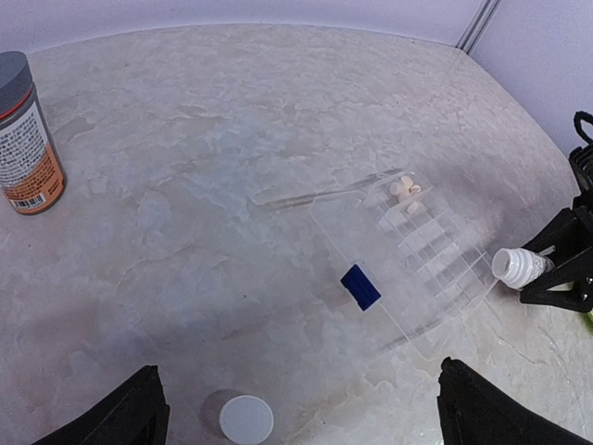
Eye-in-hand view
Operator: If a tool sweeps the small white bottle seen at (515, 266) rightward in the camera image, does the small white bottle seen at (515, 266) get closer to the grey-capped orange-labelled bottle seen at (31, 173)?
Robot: no
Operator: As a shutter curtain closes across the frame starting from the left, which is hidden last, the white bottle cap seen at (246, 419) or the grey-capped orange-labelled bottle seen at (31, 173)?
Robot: the white bottle cap
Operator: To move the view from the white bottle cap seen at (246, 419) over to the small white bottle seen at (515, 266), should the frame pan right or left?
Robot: right
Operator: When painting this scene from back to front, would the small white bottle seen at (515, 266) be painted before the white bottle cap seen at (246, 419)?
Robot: yes
